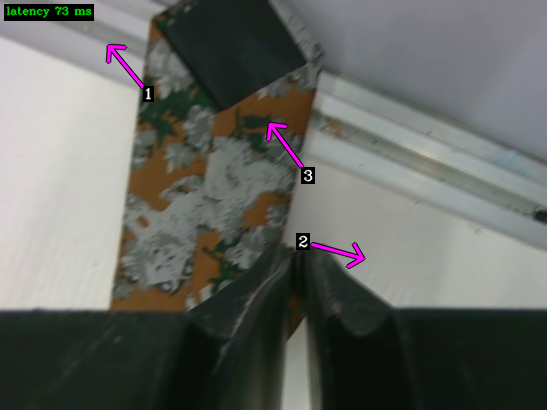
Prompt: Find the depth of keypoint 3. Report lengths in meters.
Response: ~0.168 metres

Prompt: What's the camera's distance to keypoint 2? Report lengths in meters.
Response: ~0.171 metres

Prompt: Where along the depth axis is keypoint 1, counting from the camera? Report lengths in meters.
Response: ~0.184 metres

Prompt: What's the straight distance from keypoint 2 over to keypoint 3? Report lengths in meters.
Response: ~0.075 metres

